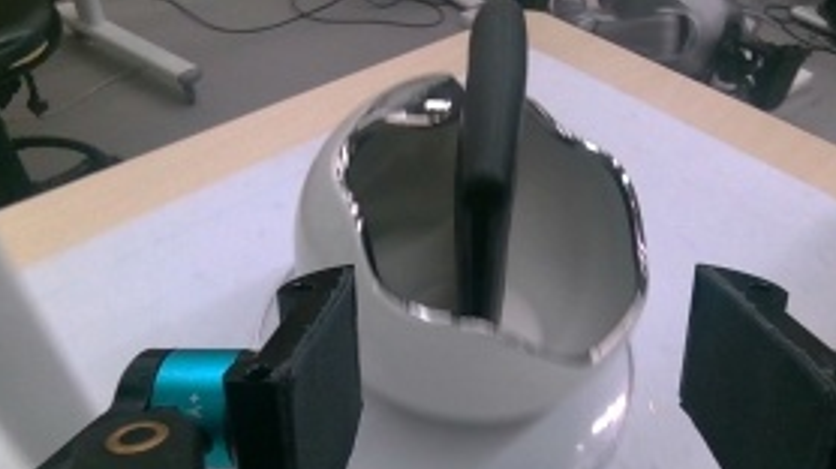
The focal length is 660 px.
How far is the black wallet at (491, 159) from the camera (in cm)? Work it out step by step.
Physical size ≈ 1.5 cm
Opposite edges: (458, 156), (515, 162)
Apparent size = √((515 − 458)² + (162 − 156)²) = 57 px
Depth = focal length × physical size / apparent size = 660 × 1.5 / 57 = 17.4 cm
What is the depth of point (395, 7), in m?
2.063
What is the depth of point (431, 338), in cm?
19.9
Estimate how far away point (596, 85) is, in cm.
49.8
